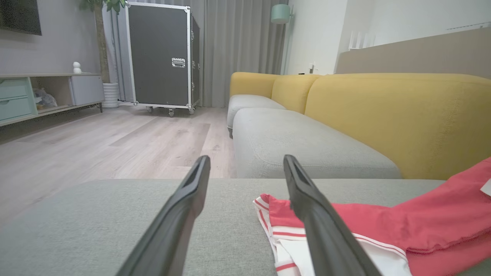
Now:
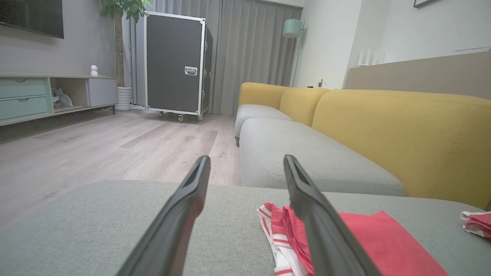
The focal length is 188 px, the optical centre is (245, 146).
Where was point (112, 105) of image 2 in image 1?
[99, 102]
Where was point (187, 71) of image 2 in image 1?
[174, 63]
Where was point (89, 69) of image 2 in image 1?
[71, 66]
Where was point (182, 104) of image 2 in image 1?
[172, 98]
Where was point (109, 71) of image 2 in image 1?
[93, 68]
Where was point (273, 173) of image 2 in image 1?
[268, 162]
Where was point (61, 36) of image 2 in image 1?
[38, 33]
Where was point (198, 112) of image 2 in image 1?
[188, 106]
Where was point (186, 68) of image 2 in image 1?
[173, 60]
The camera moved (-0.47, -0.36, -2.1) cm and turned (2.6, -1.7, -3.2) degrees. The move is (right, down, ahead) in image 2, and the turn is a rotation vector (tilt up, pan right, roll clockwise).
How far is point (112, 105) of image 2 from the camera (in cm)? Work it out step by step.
Same point in image 1: (99, 102)
Lens distortion: small
With the camera's turn undone = (99, 102) rotated by (-2.6, 1.7, 3.2) degrees = (112, 104)
Parallax in y = 104 − 105 = -1 px, too small to triangulate
Depth by eye ≈ 241.2 cm
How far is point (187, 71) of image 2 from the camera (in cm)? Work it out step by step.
Same point in image 1: (174, 63)
Lens distortion: small
With the camera's turn undone = (174, 63) rotated by (-2.6, 1.7, 3.2) degrees = (186, 70)
Parallax in x = 186 − 187 = -1 px, too small to triangulate
Depth by eye ≈ 234.9 cm
